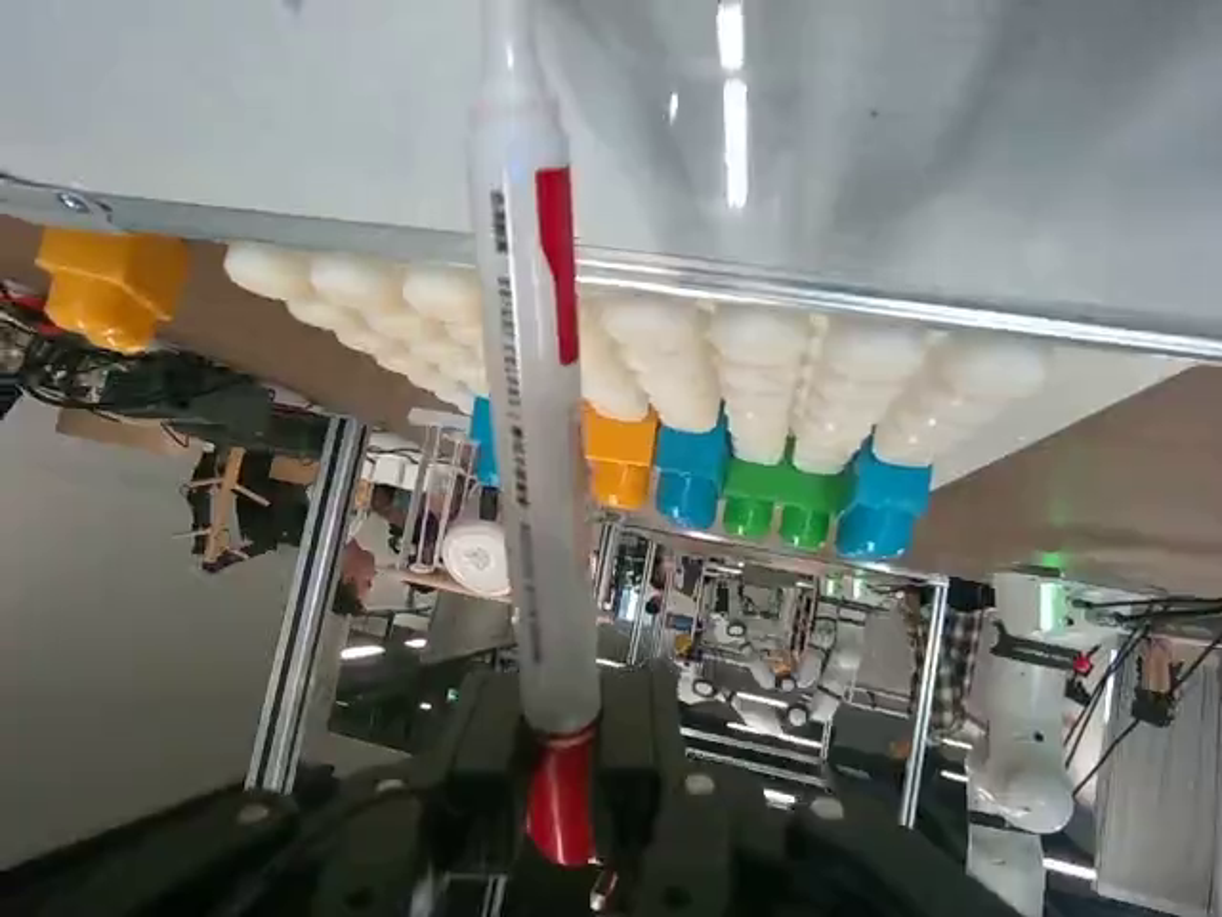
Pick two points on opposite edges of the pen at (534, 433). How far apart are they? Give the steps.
Actual span ≈ 1.2 cm
Endpoints: (496, 436), (580, 430)
Apparent span = √((580 - 496)² + (436 - 430)²) = 84 px
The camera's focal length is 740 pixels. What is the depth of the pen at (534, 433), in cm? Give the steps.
Distance from the camera = focal length · actual span / apparent span = 740 · 1.2 / 84 = 10.6 cm
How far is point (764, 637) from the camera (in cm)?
411.1
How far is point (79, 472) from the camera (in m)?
3.22
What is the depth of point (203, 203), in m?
0.21
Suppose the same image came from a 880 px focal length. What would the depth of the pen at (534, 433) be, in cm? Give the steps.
Distance from the camera = focal length · actual span / apparent span = 880 · 1.2 / 84 = 12.6 cm
